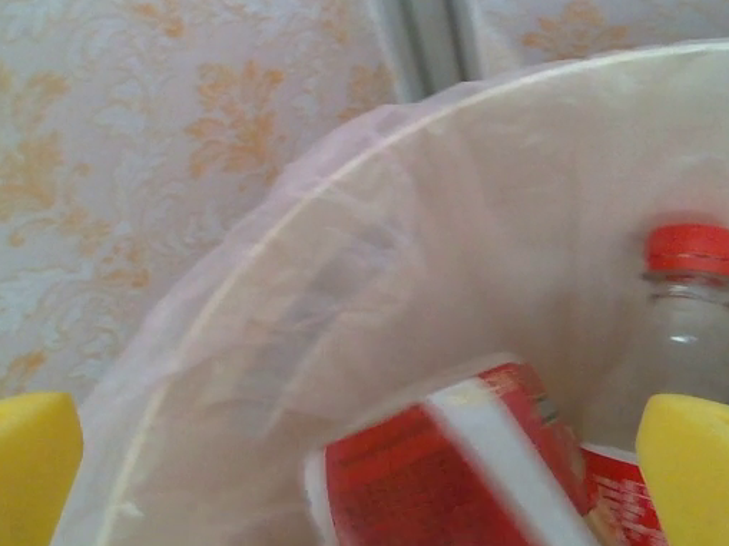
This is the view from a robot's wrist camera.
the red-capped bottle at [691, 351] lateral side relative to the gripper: Right.
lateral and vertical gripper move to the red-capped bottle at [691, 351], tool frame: Right: 114 mm; down: 54 mm.
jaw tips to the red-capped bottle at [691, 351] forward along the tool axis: 83 mm.
